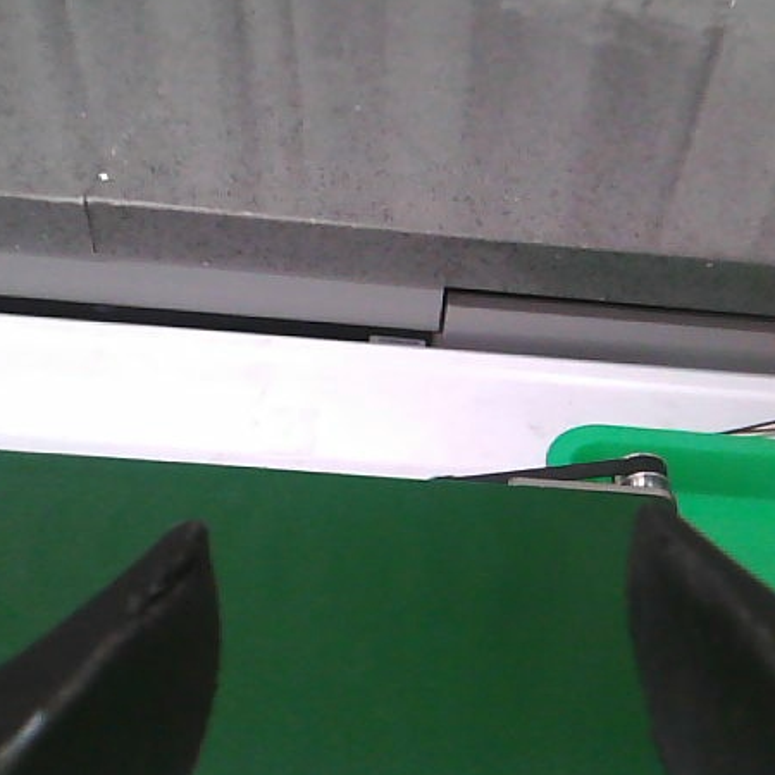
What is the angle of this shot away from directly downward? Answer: 47 deg
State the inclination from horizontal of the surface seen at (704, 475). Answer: 72 deg
